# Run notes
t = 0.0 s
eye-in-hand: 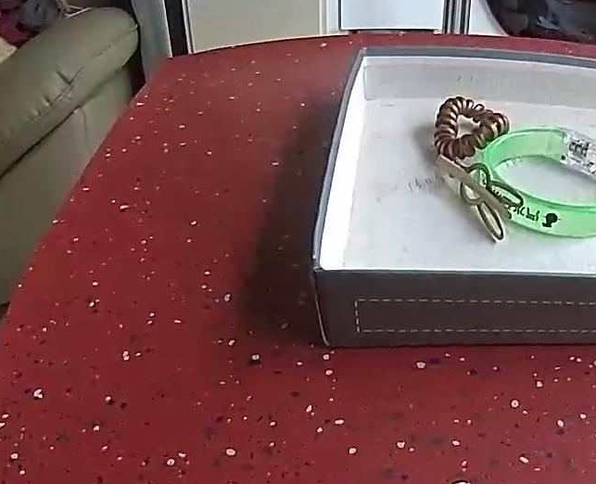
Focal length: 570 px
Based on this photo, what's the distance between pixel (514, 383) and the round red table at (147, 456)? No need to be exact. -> 5 inches
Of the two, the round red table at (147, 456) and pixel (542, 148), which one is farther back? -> pixel (542, 148)
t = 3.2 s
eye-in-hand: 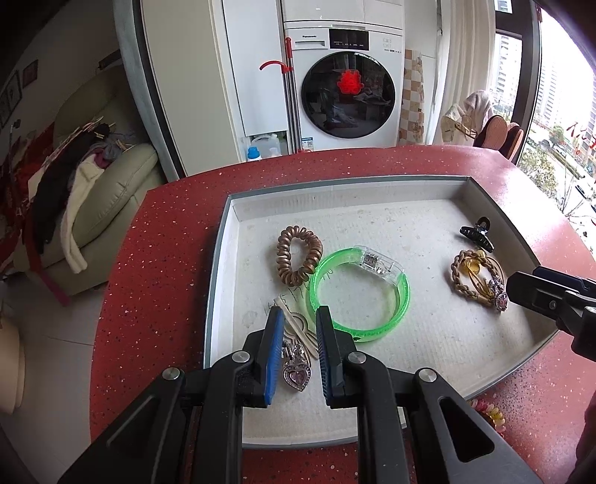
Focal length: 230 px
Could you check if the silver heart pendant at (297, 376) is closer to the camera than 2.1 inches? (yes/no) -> no
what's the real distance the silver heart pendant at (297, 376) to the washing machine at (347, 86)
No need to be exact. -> 47 inches
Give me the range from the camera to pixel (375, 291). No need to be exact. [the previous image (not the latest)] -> 7 inches
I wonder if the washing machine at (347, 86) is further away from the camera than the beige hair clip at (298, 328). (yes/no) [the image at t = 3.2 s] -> yes
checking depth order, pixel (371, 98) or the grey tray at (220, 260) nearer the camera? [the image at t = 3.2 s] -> the grey tray at (220, 260)
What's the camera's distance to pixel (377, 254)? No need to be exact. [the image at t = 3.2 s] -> 7 inches
